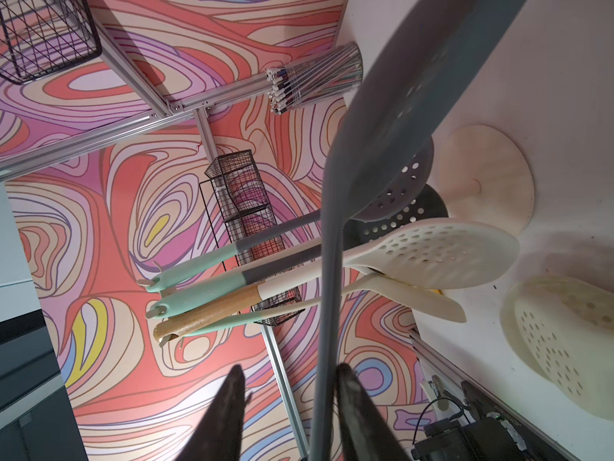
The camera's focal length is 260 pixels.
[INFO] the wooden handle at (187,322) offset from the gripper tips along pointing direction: 14.1 cm
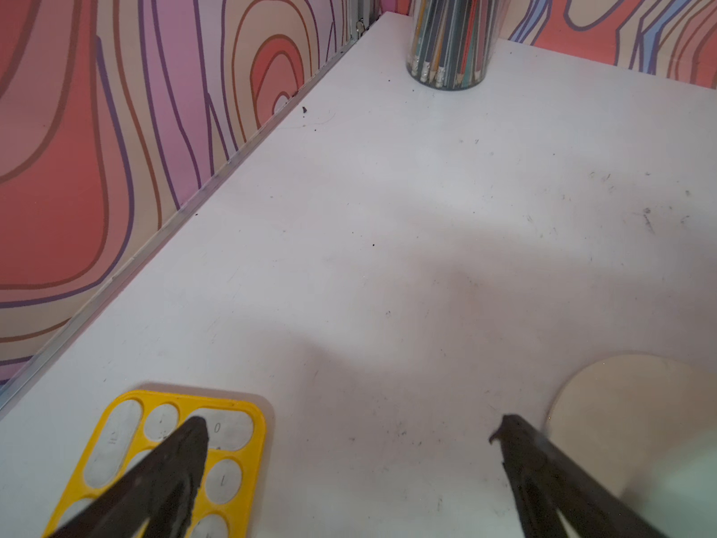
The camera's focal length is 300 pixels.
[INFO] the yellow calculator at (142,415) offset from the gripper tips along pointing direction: 4.1 cm
